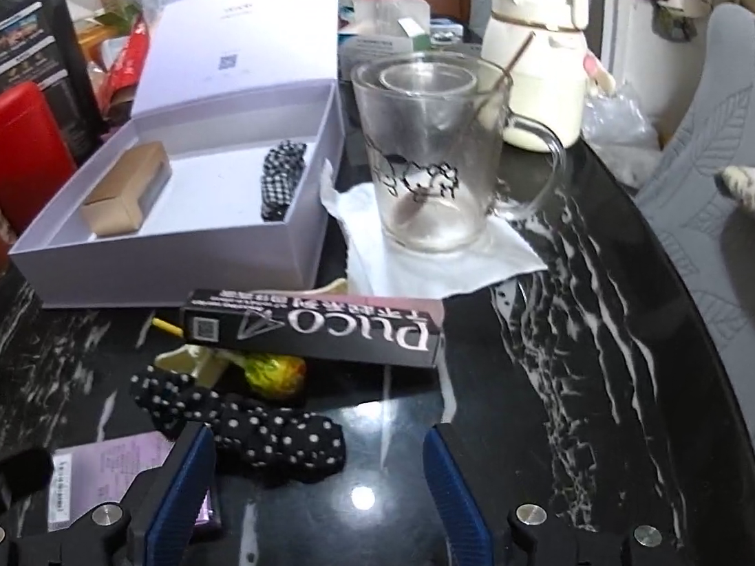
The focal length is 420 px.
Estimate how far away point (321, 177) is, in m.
0.272
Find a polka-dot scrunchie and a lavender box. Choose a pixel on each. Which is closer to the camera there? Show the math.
Polka-dot scrunchie: pixel (253, 426), depth: about 16.9 cm
Lavender box: pixel (164, 247), depth: about 22.5 cm
Depths: 16.9 < 22.5
Closer to the camera: polka-dot scrunchie
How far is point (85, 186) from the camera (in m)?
0.326
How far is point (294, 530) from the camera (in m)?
0.162
